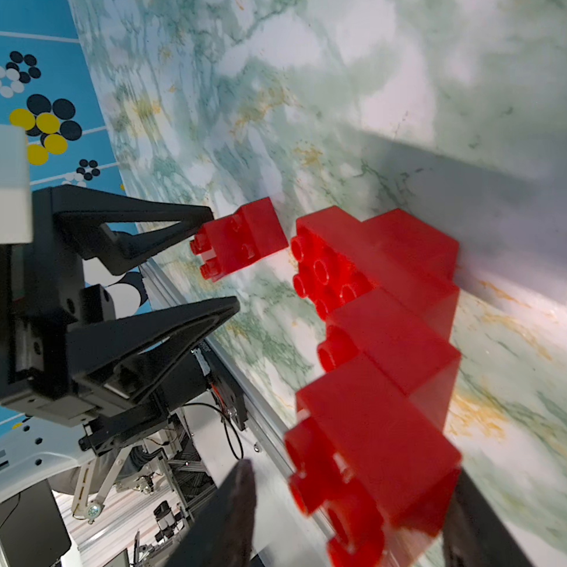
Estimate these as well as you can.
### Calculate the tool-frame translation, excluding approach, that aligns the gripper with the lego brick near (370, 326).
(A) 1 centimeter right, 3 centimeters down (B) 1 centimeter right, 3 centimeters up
(B)

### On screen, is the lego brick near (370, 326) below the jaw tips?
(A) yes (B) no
(B)

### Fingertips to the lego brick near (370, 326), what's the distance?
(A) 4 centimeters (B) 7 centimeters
(A)

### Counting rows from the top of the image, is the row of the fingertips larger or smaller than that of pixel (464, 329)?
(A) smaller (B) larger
(B)

